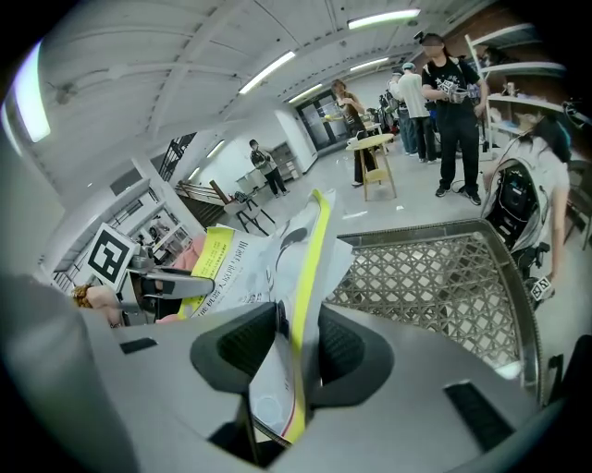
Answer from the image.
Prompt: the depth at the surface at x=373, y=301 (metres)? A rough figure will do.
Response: ~0.31 m

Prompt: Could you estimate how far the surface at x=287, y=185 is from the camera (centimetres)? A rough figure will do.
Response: ~462 cm

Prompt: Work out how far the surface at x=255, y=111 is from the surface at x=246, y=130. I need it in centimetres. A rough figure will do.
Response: ~76 cm

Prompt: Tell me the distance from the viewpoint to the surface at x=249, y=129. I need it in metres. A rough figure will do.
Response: ~4.11 m

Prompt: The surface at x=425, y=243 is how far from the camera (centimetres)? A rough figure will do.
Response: ~33 cm

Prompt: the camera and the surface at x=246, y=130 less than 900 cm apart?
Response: yes

